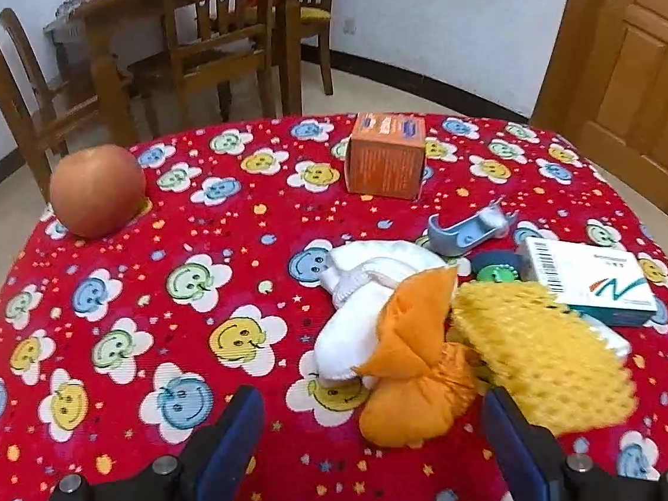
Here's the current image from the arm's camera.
Query: Would swinging the camera left bring the apple at pixel 98,191 closer to the middle of the image?
Result: yes
Query: To get the apple at pixel 98,191 more centred, should the arm rotate the camera a bit left?
Result: yes
